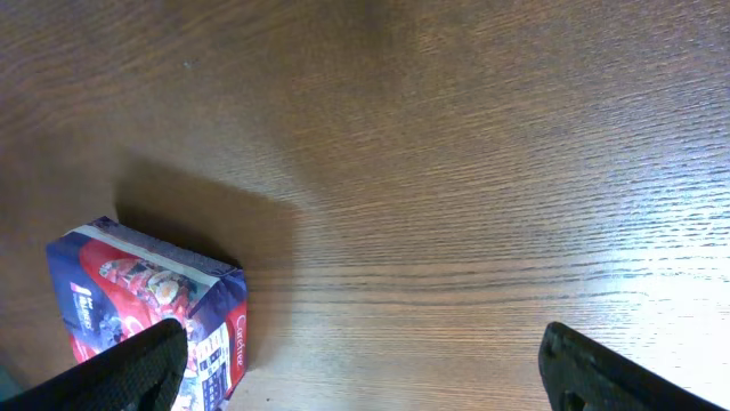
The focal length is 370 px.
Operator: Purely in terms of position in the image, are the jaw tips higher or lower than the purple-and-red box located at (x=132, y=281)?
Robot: Lower.
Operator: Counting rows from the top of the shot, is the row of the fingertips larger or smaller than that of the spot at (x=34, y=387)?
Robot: Smaller.
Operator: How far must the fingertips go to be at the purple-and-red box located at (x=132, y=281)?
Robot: Around 0.187 m.
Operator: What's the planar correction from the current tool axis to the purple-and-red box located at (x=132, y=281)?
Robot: 0.138 m to the left, 0.063 m down.
